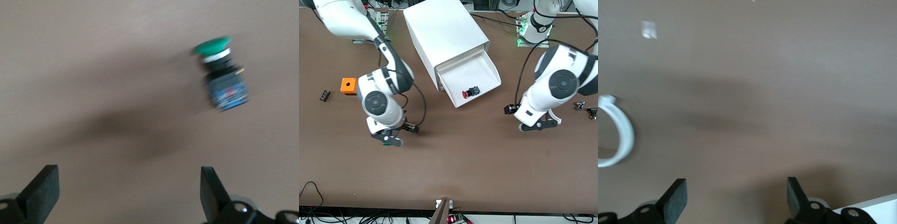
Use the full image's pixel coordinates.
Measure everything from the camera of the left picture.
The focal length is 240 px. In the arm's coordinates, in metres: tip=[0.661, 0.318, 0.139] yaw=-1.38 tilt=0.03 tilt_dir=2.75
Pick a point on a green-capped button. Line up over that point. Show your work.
Green-capped button: at (221, 74)
Going straight down, the gripper lands at: (140, 116)
Gap right in the picture: about 0.094 m
Gap up in the picture: about 0.054 m
Picture right, in the arm's axes = (cos(yaw), sin(yaw)) = (cos(-1.38), sin(-1.38)) = (0.190, -0.982)
Picture up, in the arm's axes = (-sin(yaw), cos(yaw)) = (0.982, 0.190)
Move = gap right * picture right + gap up * picture up = 0.094 * (0.190, -0.982) + 0.054 * (0.982, 0.190) = (0.071, -0.082) m
New position = tip + move = (0.661, 0.318) + (0.071, -0.082) = (0.732, 0.236) m
Distance to move = sqrt(0.071^2 + (-0.082)^2) = 0.108 m
Lined up before moving (within 0.02 m)? 0.108 >= 0.02, so no
